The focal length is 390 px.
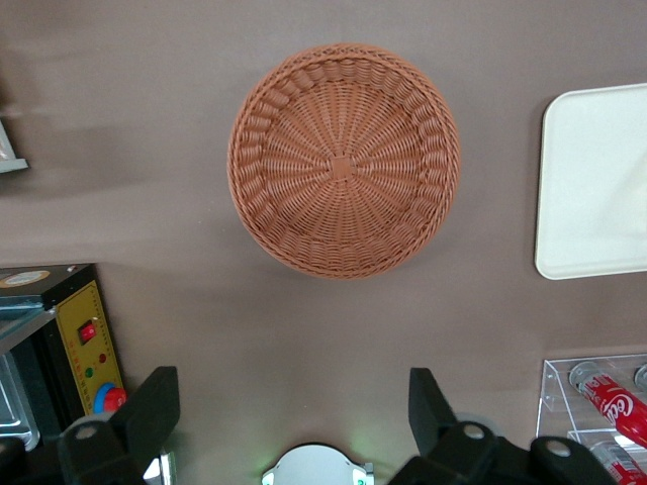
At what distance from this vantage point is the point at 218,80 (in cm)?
51.2

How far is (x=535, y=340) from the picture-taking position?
62.7 centimetres

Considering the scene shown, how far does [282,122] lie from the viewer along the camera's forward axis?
0.514 meters

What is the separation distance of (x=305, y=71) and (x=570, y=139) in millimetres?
369

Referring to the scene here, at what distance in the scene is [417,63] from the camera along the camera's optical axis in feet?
1.654

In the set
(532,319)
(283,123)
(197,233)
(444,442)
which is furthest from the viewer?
(532,319)

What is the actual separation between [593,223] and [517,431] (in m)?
0.381

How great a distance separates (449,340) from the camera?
62.8cm

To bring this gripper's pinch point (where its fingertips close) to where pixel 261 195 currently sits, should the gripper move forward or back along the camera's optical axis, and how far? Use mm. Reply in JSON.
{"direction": "forward", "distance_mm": 370}

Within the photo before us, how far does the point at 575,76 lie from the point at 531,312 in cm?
34.2

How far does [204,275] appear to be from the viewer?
0.596 metres

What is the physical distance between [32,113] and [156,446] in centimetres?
57.7

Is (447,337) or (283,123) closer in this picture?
(283,123)

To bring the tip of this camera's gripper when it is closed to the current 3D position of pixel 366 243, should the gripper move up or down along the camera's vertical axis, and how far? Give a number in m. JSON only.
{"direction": "up", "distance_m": 0.059}

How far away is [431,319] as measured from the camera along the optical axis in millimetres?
617

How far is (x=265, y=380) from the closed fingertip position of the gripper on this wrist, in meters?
0.525

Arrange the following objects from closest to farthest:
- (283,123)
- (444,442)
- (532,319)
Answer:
(444,442) → (283,123) → (532,319)

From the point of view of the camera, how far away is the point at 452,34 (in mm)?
494

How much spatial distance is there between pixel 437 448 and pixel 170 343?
612mm

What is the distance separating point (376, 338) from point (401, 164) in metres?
0.278

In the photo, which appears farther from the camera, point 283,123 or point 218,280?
point 218,280

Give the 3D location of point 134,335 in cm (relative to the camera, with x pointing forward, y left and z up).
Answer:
(62.8, 30.8, -14.2)

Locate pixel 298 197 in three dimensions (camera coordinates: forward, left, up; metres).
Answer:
(0.544, 0.038, 0.070)

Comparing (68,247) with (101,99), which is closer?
(101,99)

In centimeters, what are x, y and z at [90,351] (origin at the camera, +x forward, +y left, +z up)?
(56.1, 33.9, -14.9)

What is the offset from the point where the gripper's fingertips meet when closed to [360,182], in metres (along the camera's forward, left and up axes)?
(0.374, -0.059, 0.142)

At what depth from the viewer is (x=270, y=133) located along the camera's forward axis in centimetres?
51.8
